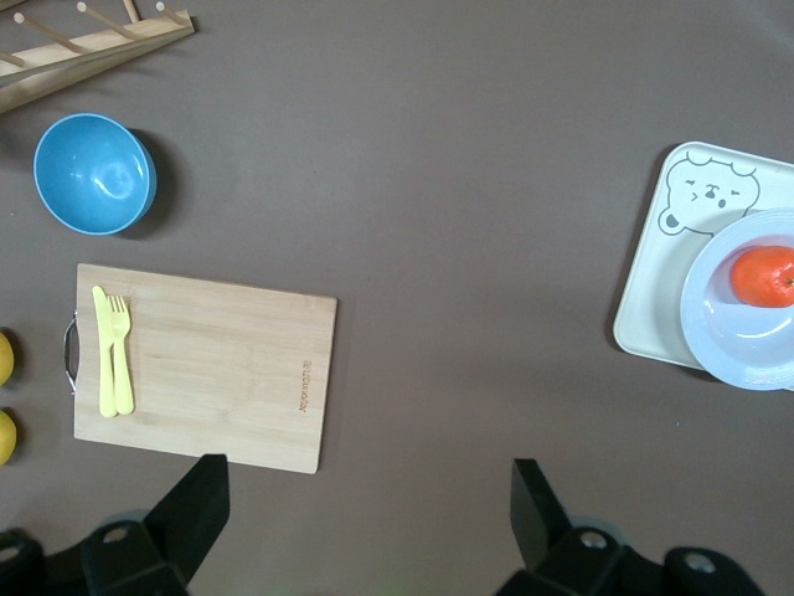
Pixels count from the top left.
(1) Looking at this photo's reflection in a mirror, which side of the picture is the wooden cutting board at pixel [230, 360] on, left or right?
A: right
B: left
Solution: A
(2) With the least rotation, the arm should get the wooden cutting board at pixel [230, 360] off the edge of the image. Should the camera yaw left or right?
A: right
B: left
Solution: A
